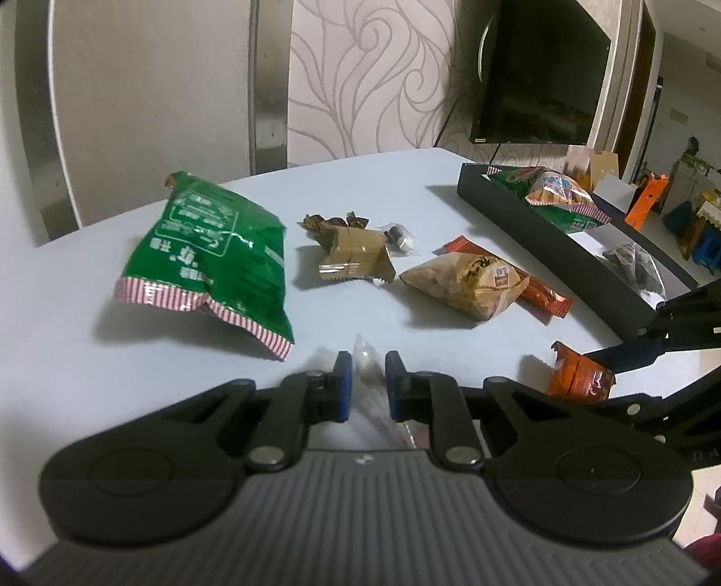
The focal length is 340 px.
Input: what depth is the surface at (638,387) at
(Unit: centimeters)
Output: In camera coordinates, the surface at (638,387) has a depth of 18.3 cm.
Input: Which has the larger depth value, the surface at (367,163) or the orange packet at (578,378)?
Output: Comparing the surface at (367,163) with the orange packet at (578,378), the object at greater depth is the surface at (367,163).
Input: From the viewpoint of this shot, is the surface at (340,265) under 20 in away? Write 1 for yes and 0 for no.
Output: 1
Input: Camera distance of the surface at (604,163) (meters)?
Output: The camera sees the surface at (604,163) at a depth of 1.255 m.
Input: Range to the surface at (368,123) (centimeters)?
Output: The surface at (368,123) sits 60.7 cm from the camera.
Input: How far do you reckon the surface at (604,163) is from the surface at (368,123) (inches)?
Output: The real-world distance between the surface at (604,163) and the surface at (368,123) is approximately 53.2 in.
